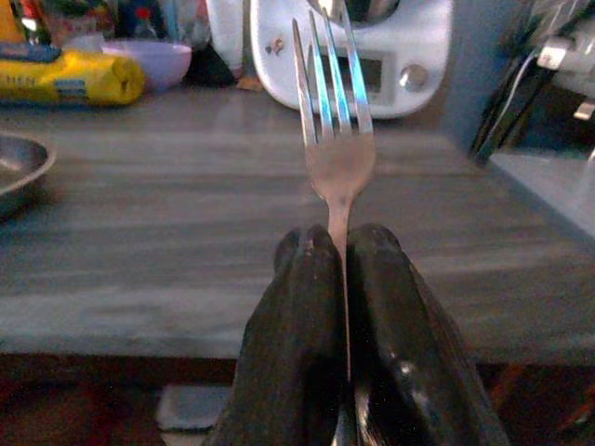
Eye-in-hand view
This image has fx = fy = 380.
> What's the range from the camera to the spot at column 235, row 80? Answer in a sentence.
The distance from the camera to the spot at column 235, row 80 is 0.678 m.
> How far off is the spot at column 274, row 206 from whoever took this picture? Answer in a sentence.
The camera sees the spot at column 274, row 206 at a depth of 0.305 m.
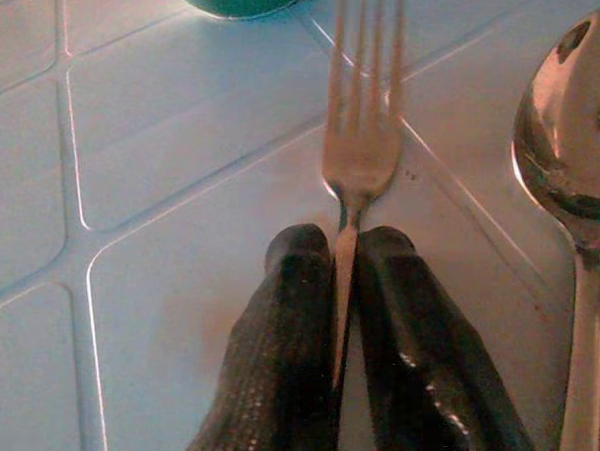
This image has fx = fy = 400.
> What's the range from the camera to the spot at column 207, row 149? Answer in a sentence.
The distance from the camera to the spot at column 207, row 149 is 0.130 m.
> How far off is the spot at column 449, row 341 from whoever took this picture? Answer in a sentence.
The camera sees the spot at column 449, row 341 at a depth of 0.062 m.
